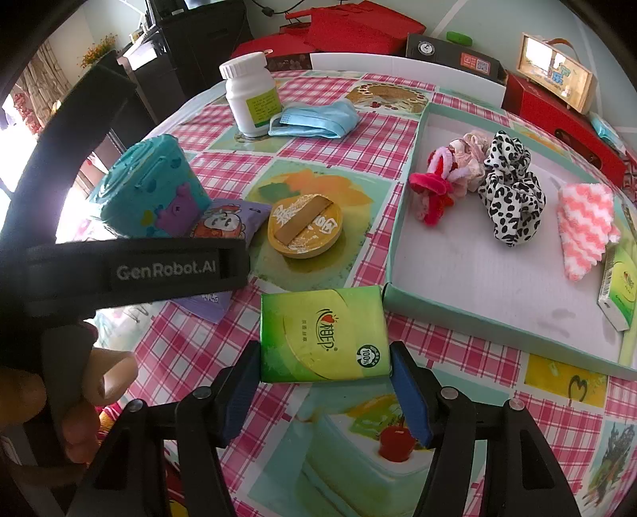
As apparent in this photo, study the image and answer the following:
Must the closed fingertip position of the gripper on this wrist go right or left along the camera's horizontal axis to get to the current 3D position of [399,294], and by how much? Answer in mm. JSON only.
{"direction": "right", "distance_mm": 35}

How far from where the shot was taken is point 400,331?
0.132 meters

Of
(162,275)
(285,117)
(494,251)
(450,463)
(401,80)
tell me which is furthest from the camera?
(401,80)

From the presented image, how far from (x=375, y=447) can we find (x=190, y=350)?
0.128 m

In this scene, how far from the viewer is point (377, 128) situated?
0.746 ft

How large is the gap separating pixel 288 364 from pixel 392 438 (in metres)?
0.068

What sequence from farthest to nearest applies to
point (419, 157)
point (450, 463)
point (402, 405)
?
point (419, 157) → point (402, 405) → point (450, 463)

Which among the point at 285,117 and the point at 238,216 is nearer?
the point at 238,216

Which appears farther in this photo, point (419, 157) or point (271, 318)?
point (419, 157)

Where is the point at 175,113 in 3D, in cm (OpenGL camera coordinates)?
(-31.4, 35.5, -35.9)

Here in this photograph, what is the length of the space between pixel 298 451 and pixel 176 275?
0.105 meters

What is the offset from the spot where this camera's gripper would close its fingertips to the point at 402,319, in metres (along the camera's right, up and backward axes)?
(0.045, 0.014, -0.005)

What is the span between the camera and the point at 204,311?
14.5 cm

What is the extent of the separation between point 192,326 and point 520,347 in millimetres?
213

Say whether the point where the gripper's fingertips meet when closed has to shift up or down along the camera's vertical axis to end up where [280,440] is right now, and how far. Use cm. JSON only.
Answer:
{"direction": "down", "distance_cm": 4.9}

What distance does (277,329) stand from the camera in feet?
0.385

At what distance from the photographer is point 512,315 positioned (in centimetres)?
12.0

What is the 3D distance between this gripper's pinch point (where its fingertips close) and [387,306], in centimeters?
4.1

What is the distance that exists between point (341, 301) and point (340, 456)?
0.273 ft

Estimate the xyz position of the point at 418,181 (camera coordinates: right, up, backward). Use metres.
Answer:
(0.057, 0.059, -0.130)

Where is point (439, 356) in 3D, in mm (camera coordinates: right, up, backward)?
(65, -42, -121)

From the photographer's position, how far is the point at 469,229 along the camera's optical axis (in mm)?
151

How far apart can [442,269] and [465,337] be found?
44 millimetres

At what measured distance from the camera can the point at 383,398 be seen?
0.379 ft

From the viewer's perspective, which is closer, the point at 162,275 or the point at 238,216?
the point at 162,275

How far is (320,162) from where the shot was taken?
0.672 ft

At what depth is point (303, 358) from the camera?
0.110m
